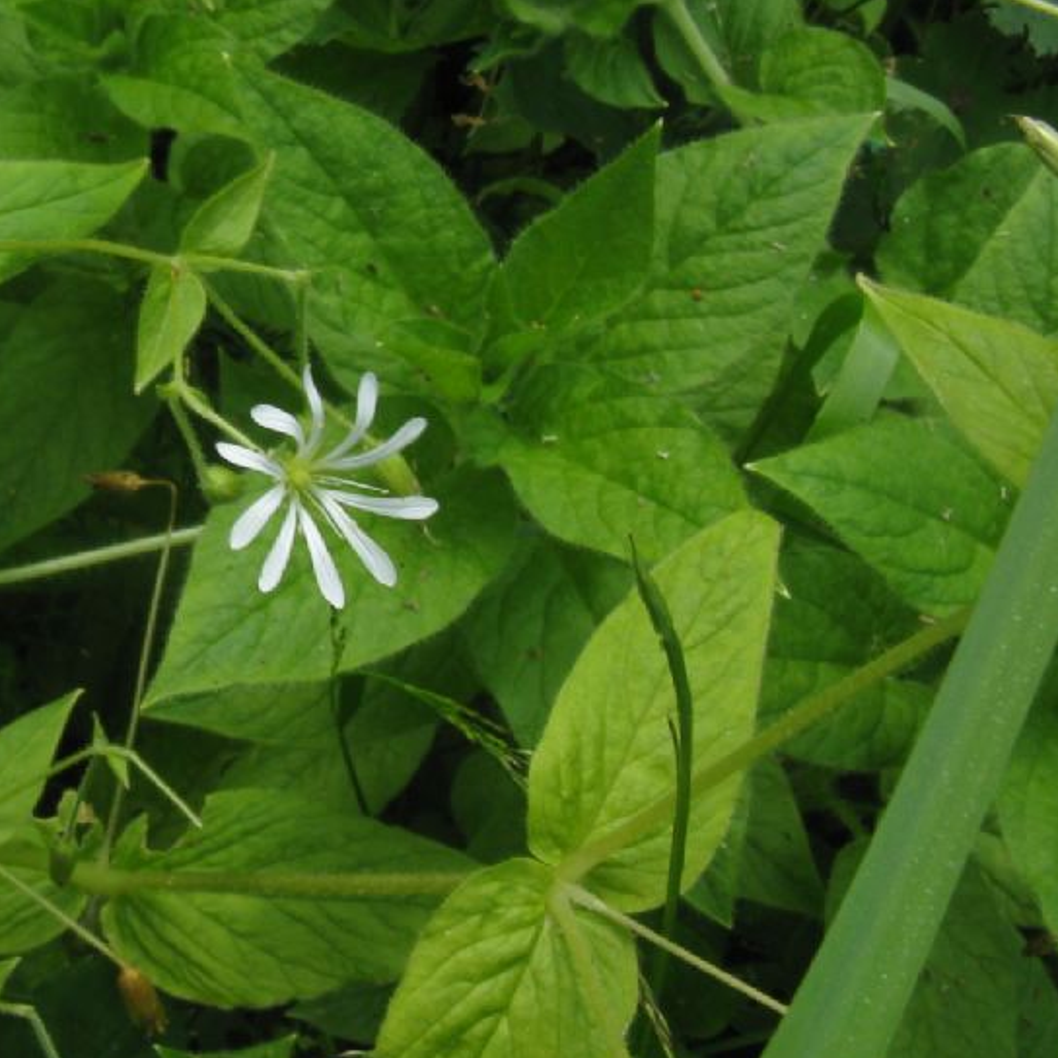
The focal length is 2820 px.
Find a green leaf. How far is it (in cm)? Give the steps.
Position in the image: (636, 716)
Edge pixels: (582, 876), (753, 512)
Apparent span = √((753 − 582)² + (876 − 512)²) = 402 px
Real span ≈ 3.4 cm
Distance = focal length × real span ÷ apparent span = 2820 × 3.4 ÷ 402 = 23.9 cm
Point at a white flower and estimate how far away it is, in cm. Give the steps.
Position in the image: (323, 489)
Edge pixels: (317, 586), (366, 372)
Apparent span = √((366 − 317)² + (586 − 372)²) = 220 px
Real span ≈ 2.1 cm
Distance = focal length × real span ÷ apparent span = 2820 × 2.1 ÷ 220 = 26.9 cm
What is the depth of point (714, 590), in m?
0.242
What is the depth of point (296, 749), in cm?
29.6
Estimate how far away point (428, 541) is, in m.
0.271
